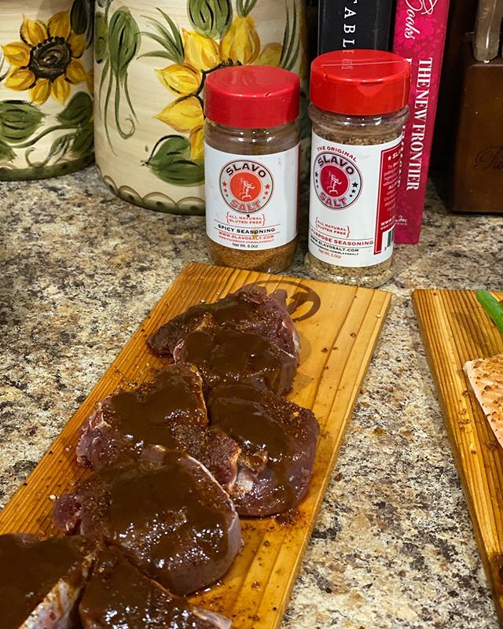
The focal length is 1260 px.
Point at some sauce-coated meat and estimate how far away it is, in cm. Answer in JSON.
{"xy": [158, 520], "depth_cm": 57.9}
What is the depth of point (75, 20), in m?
0.867
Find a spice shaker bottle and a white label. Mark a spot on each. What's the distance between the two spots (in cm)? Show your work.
Spice shaker bottle: at (355, 163), depth ≈ 73.4 cm
White label: at (353, 202), depth ≈ 74.8 cm
Difference in the image plane ≈ 2.2 cm
Depth difference = 74.8 - 73.4 = 1.4 cm
Distance = sqrt(difference in the image plane^2 + depth difference^2) = sqrt(2.2^2 + 1.4^2) = 2.6 cm
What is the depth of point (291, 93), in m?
0.740
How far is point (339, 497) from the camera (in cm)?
63.7
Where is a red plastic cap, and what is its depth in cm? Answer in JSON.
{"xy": [360, 82], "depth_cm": 70.9}
